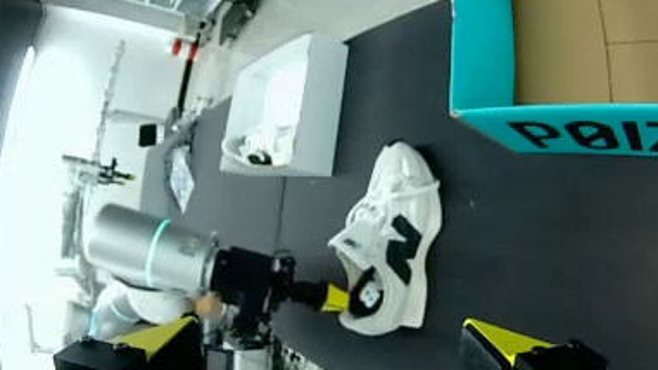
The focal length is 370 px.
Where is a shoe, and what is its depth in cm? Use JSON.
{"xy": [392, 225], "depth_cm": 50.4}
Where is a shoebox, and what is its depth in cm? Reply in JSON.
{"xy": [577, 35], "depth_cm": 36.1}
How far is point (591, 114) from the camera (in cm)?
24.9
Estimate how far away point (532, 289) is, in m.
0.395
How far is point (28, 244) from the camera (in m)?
3.423
